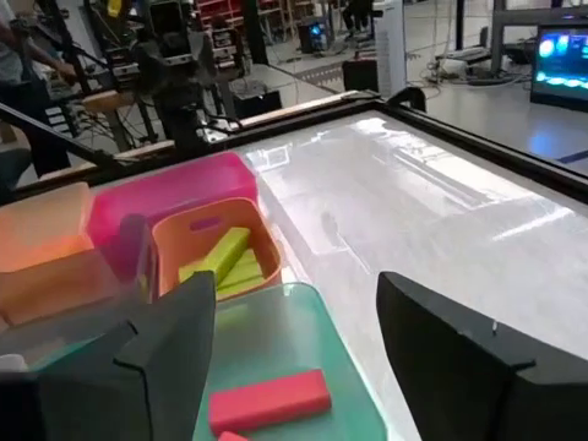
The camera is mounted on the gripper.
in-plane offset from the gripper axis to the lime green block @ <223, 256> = left: 42 millimetres, down: 105 millimetres
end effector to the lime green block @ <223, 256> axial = 238 millimetres
